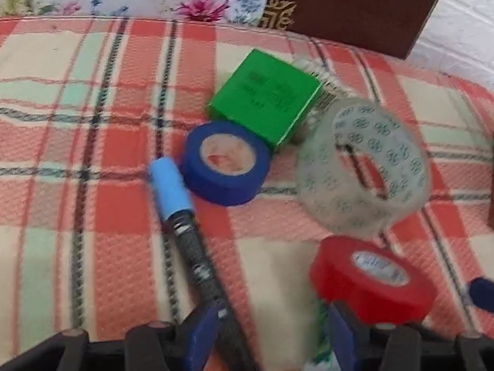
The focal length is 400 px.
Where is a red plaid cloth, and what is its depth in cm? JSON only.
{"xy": [8, 139], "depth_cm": 21.3}
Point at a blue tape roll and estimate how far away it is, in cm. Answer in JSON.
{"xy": [225, 163], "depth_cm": 23.9}
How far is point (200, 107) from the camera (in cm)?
28.2
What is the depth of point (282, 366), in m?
0.19
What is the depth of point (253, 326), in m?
0.20
